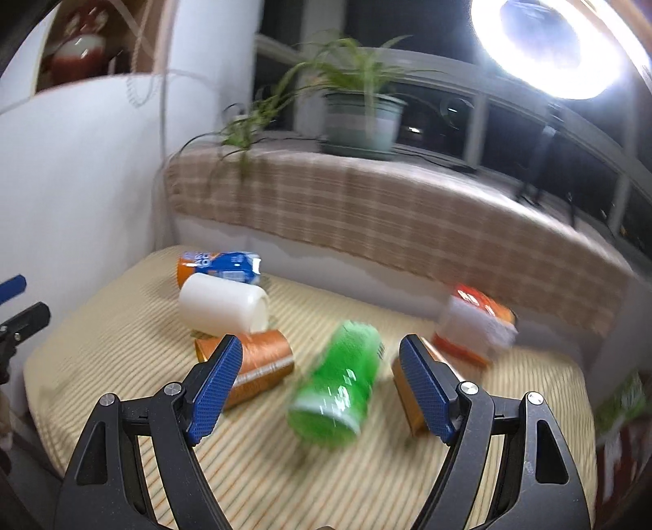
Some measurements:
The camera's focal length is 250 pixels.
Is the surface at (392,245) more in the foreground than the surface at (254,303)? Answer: no
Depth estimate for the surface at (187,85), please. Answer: Close to 39.3 centimetres.
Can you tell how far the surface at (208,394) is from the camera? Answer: About 7.5 centimetres from the camera.
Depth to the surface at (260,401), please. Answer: The camera is 22.2 centimetres from the surface at (260,401).
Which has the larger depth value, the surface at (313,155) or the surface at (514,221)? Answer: Probably the surface at (313,155).
